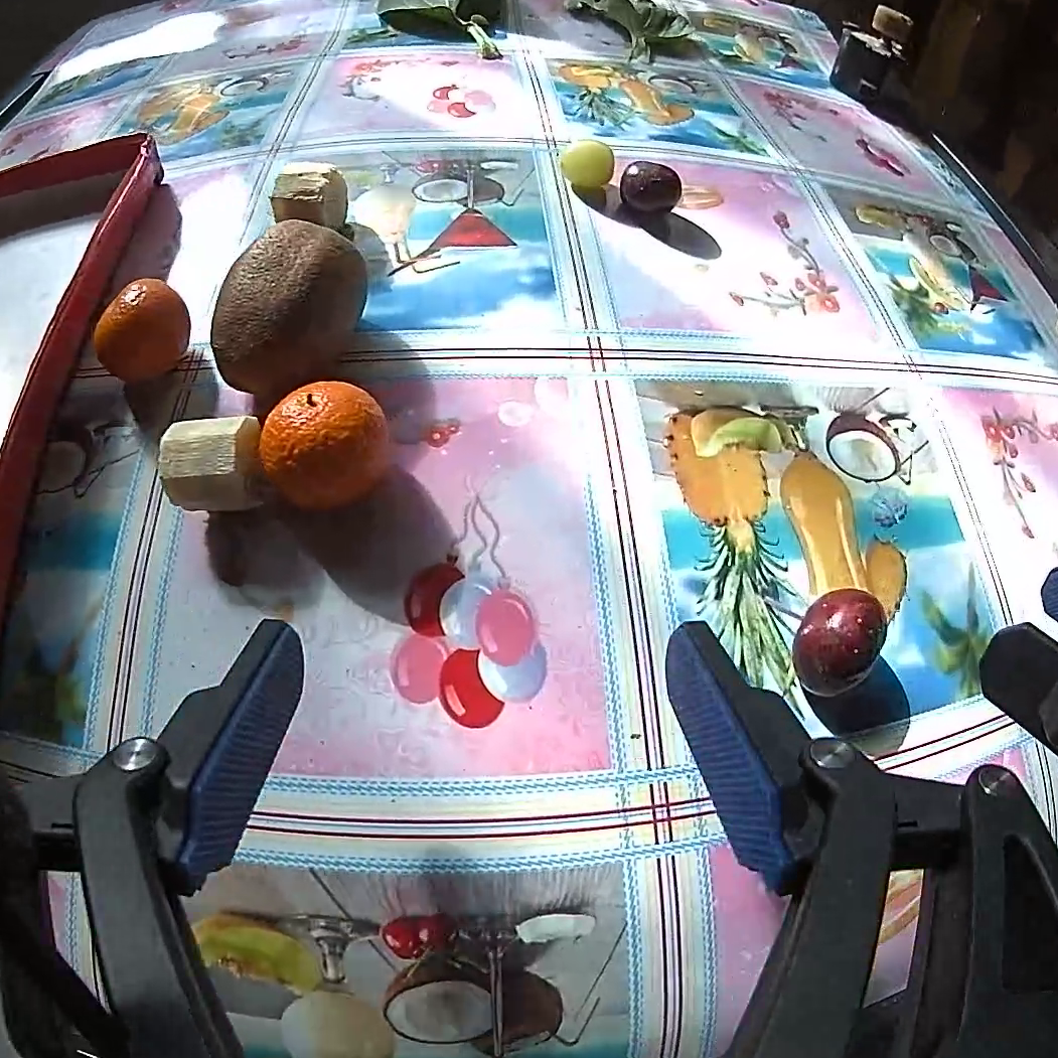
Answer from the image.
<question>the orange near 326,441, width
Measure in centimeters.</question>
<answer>3.5 centimeters</answer>
